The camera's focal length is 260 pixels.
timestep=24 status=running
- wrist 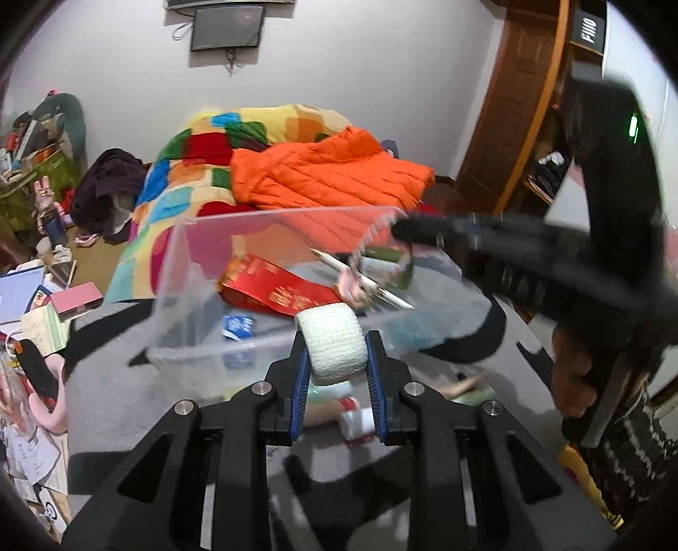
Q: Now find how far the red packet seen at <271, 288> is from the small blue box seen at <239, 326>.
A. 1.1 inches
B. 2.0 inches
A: B
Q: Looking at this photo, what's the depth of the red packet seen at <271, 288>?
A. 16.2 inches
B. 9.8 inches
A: B
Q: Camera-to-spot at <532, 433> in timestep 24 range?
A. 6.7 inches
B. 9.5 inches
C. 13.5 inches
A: A
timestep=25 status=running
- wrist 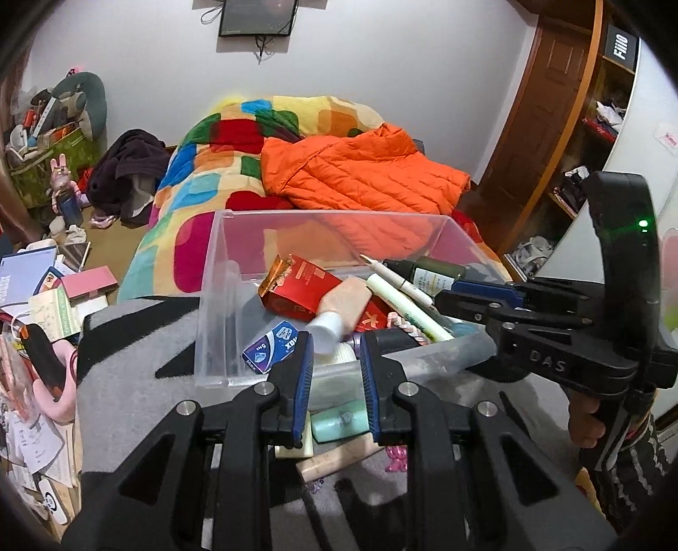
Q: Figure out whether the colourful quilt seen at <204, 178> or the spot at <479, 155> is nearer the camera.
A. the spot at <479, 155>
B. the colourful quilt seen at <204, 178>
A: B
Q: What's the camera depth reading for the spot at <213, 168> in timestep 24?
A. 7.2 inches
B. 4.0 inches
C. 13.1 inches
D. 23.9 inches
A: D
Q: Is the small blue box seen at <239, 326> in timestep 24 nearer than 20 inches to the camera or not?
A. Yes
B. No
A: A
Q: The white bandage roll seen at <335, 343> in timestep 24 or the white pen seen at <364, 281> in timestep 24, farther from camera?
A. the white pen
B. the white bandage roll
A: A
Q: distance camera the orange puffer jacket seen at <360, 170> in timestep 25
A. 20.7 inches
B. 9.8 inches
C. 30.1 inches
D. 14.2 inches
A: A
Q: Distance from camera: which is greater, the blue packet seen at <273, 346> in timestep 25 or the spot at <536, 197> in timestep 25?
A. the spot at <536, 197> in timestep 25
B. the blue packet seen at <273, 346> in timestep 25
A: A
